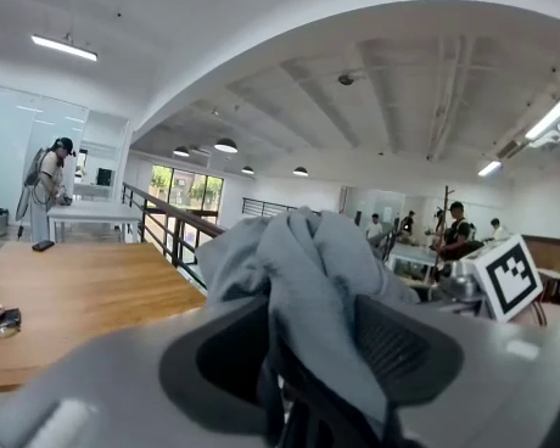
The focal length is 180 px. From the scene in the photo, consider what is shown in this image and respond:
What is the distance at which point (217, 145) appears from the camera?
3.855 metres

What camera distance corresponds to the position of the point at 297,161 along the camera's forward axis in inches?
268.04

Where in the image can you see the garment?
(304, 285)

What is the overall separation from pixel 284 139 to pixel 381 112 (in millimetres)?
3725

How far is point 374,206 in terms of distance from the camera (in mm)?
5877

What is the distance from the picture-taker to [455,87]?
1502 millimetres

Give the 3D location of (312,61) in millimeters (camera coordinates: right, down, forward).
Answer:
(462, -2791, 2426)

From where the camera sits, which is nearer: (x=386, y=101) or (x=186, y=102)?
(x=186, y=102)

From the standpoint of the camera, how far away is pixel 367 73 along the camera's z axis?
2.105 m

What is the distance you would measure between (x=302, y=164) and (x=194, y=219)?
6088mm

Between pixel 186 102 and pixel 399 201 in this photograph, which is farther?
pixel 399 201

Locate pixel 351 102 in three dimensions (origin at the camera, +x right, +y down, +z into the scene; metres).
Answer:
(1.545, -2.744, 3.406)

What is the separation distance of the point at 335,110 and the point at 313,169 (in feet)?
9.005

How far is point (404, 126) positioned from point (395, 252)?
10.998 feet

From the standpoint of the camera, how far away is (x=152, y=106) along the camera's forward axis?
8.360 ft

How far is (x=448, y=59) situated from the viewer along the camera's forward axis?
3.749 ft

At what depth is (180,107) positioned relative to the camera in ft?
6.670

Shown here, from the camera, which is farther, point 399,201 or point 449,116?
point 399,201
